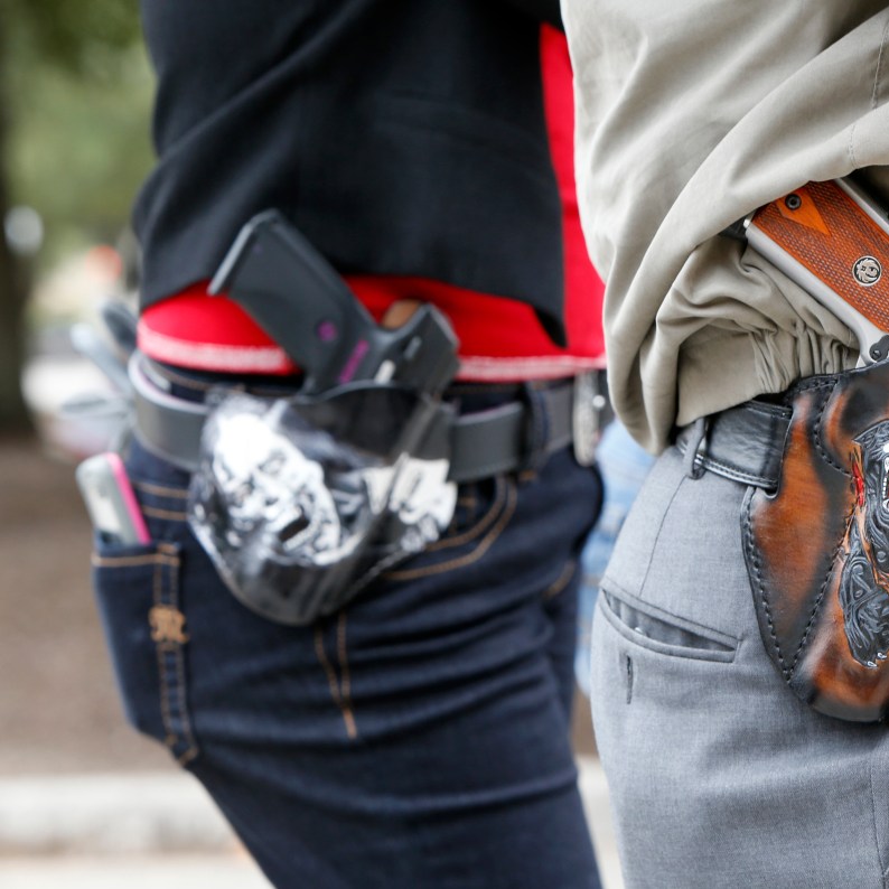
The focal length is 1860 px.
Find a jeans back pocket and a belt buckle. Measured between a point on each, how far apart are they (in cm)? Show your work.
Jeans back pocket: pixel (147, 639), depth: about 100.5 cm
Belt buckle: pixel (589, 414), depth: about 109.7 cm
Difference across the image: about 26.5 cm
Depth difference = 109.7 - 100.5 = 9.2 cm
Straight-line distance = sqrt(difference across the image^2 + depth difference^2) = sqrt(26.5^2 + 9.2^2) = 28.1 cm
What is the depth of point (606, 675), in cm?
84.4
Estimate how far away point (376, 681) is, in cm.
99.8
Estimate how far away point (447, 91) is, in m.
0.980
